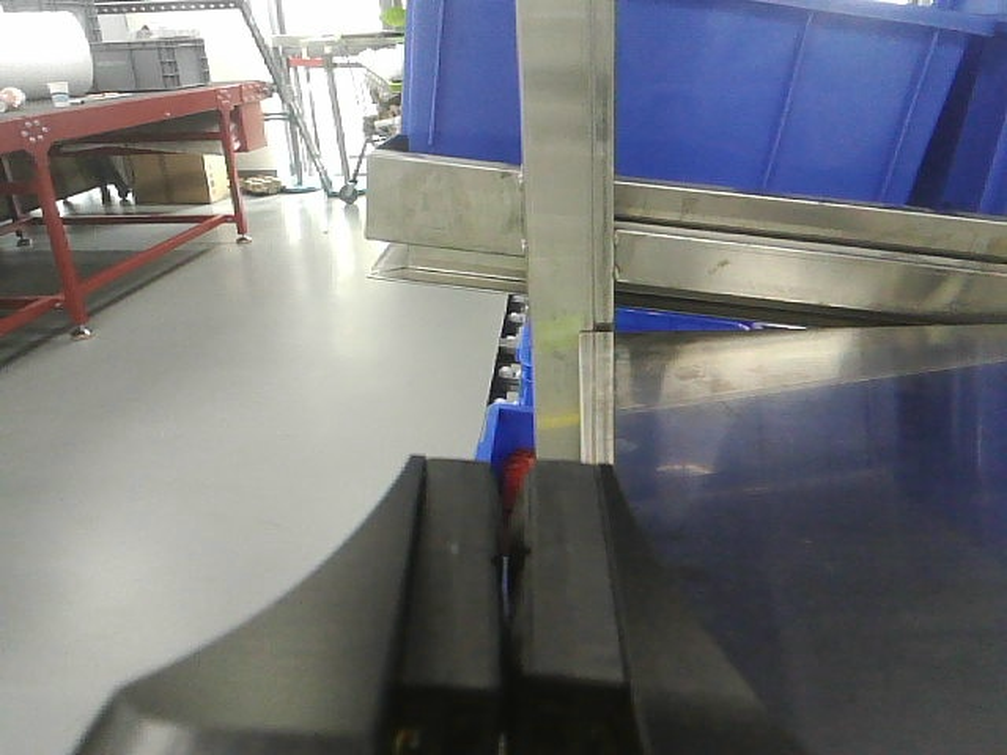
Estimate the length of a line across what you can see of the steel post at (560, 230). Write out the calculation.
True size ≈ 6.1 cm
Edges: (526, 230), (612, 230)
Size in the image = 612 − 526 = 86 px
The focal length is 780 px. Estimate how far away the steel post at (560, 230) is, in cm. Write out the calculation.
Depth = focal length × true size ÷ size in the image = 780 × 6.1 ÷ 86 = 55.3 cm
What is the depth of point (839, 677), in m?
0.268
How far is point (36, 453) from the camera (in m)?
2.083
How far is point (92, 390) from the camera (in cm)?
228.4
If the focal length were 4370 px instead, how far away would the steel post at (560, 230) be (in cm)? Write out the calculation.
Depth = focal length × true size ÷ size in the image = 4370 × 6.1 ÷ 86 = 310.0 cm
